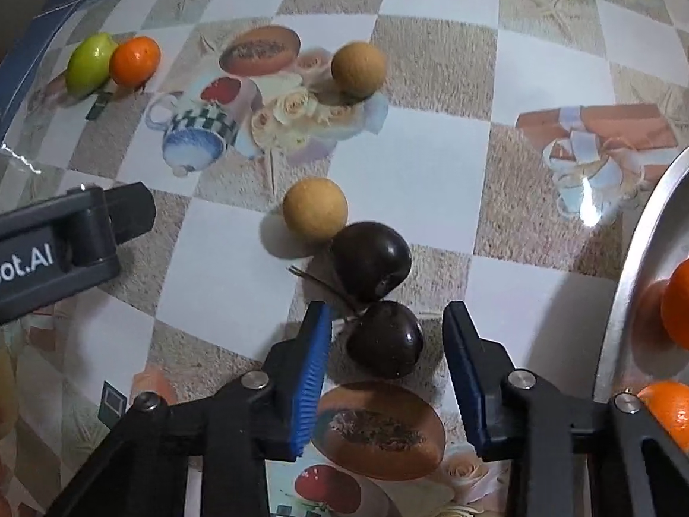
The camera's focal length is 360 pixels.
Question: How should the green fruit near (86, 71) be displaced, using the camera's left/right, up/down and forward/back directions, so that it sits where the small dark fruit near (386, 342) is? (in centimeters)
Answer: right: 21.3 / down: 14.6 / back: 6.6

Question: Is the width of the small dark fruit near (386, 342) too great for fingers that open to 6 cm?
Answer: no

